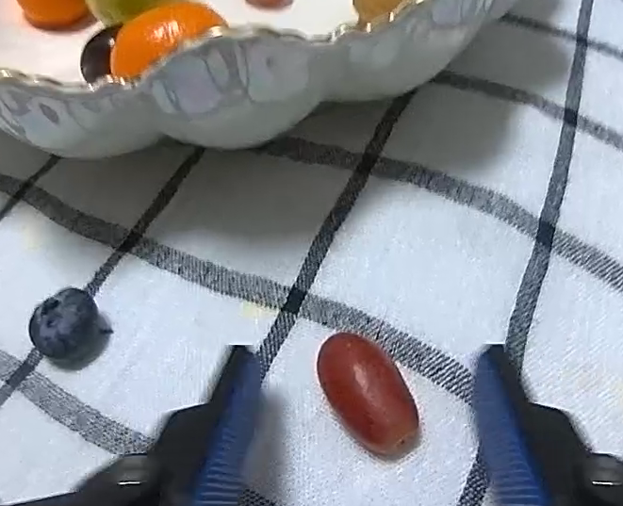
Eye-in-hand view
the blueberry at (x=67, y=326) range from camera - 145mm
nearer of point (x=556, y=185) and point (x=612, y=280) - Point (x=612, y=280)
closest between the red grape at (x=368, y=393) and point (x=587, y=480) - Point (x=587, y=480)
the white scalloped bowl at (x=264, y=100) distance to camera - 138mm
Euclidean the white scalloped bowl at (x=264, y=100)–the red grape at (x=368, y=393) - 73mm
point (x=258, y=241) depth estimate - 170mm
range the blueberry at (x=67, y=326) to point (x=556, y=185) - 145mm
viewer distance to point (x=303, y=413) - 135mm
